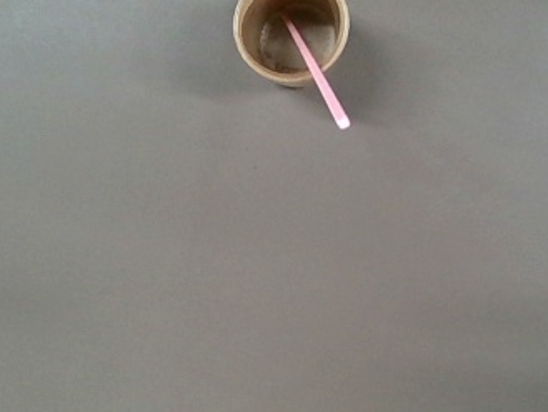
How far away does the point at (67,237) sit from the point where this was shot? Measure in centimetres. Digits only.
63.3
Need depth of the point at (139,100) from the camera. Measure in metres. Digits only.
0.608
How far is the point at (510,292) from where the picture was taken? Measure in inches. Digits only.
24.0
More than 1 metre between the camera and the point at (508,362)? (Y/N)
N
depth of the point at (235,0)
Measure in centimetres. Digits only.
58.9
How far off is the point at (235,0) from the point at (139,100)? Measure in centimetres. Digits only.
12.7
